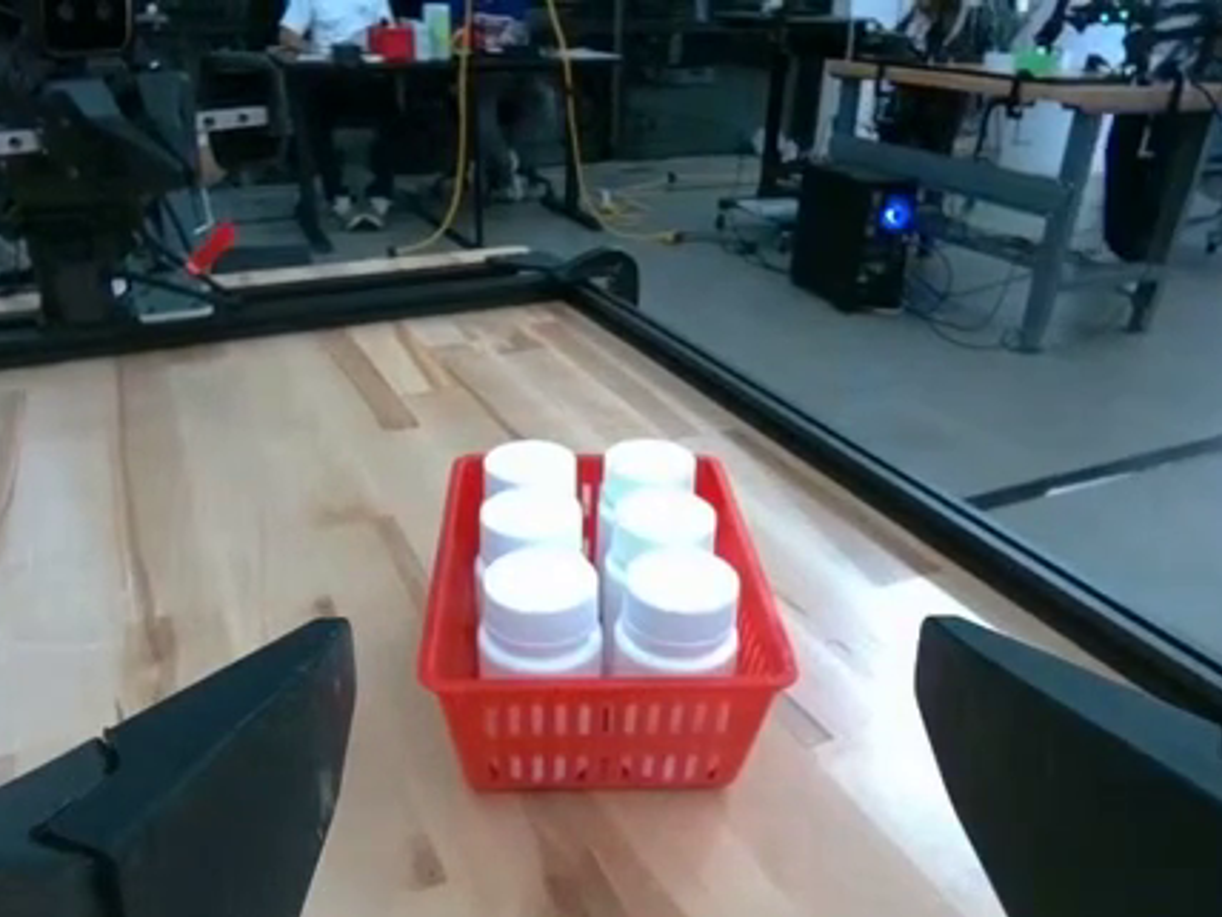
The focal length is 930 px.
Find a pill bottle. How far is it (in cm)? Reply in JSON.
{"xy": [529, 461], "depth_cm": 35.6}
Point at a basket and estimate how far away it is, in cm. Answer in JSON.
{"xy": [549, 732], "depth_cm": 29.0}
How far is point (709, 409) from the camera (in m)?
0.592
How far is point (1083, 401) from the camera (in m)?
2.816
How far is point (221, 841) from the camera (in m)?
0.073
